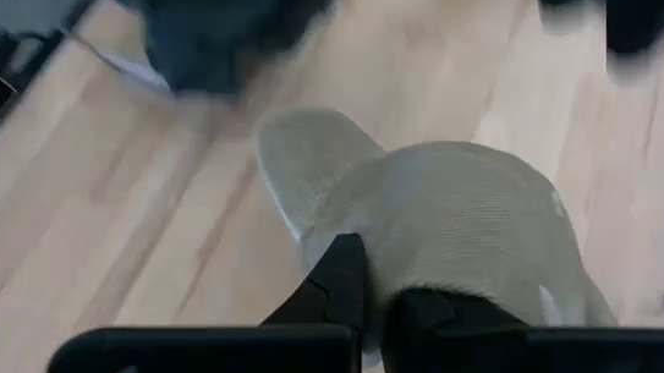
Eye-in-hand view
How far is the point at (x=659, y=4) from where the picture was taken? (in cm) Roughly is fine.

17 centimetres

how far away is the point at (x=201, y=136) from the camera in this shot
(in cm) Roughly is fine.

38 centimetres

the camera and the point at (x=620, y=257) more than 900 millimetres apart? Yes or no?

no

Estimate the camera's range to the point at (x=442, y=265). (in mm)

78 millimetres

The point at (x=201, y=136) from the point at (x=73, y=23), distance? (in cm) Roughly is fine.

18 centimetres

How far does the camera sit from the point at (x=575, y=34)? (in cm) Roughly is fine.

48 centimetres

